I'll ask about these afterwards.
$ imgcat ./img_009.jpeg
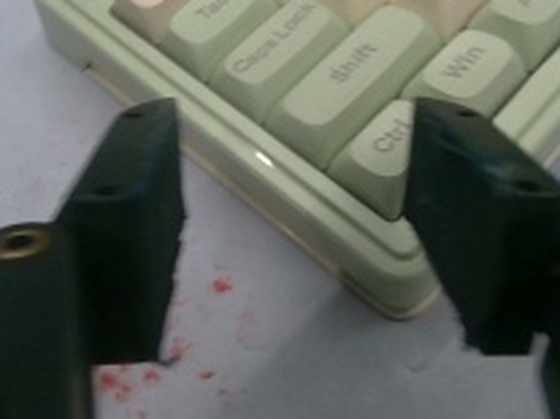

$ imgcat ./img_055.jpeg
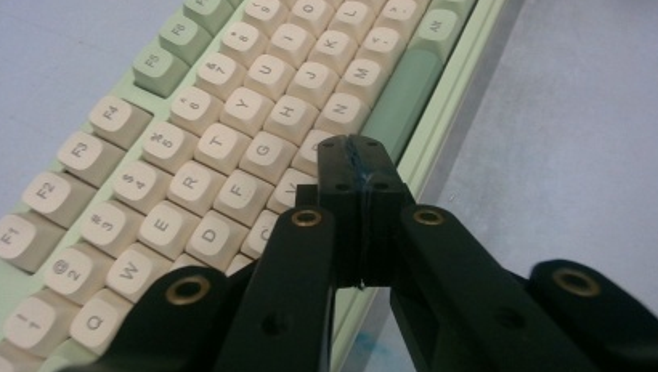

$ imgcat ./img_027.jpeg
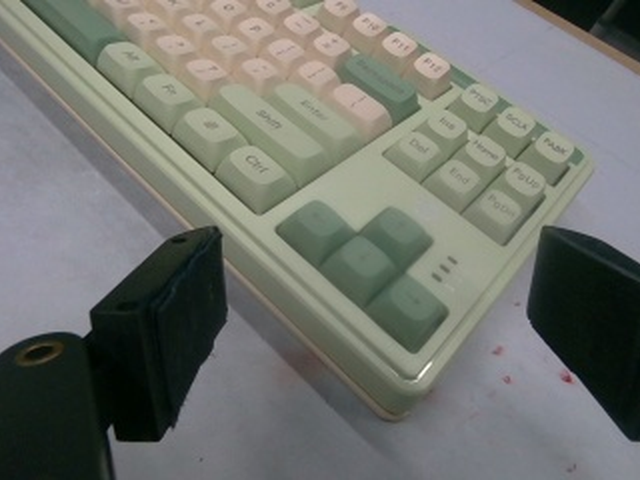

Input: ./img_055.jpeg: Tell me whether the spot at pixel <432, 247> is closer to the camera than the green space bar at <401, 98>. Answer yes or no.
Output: yes
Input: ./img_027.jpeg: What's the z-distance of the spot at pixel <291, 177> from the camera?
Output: It's 0.149 m away.
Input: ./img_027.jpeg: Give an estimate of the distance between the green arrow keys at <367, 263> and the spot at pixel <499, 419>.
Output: Around 0.069 m.
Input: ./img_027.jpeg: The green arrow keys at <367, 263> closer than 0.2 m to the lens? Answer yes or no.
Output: yes
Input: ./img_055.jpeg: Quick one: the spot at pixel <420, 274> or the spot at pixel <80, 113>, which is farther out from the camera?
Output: The spot at pixel <80, 113>.
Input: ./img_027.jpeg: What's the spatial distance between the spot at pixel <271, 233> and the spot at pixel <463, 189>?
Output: 0.072 m
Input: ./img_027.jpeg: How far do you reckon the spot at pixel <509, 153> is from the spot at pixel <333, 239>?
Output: Roughly 0.096 m.
